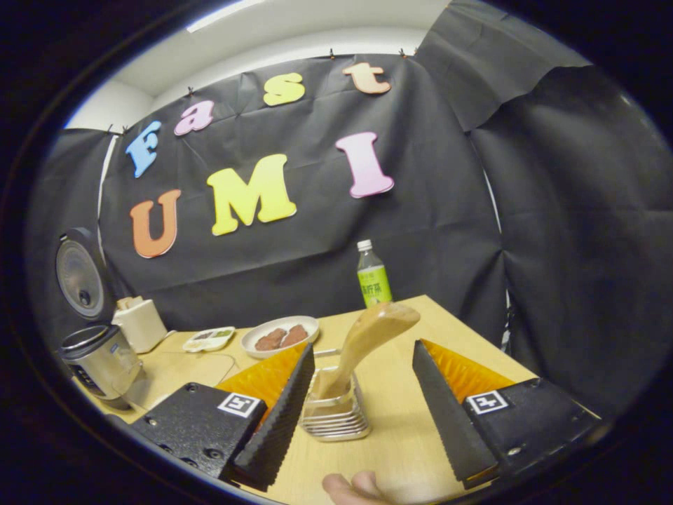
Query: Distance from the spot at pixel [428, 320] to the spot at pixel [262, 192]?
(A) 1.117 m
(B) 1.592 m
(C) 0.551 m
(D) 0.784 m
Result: D
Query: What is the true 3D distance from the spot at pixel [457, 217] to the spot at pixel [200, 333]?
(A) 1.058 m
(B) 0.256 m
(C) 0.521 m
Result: A
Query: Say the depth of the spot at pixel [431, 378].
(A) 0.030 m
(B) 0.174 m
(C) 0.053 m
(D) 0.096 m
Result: D
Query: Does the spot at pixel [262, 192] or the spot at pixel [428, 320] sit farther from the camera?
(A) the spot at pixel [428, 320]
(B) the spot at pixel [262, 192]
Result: B
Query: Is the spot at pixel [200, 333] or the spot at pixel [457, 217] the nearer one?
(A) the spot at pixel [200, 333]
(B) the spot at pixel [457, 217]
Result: A
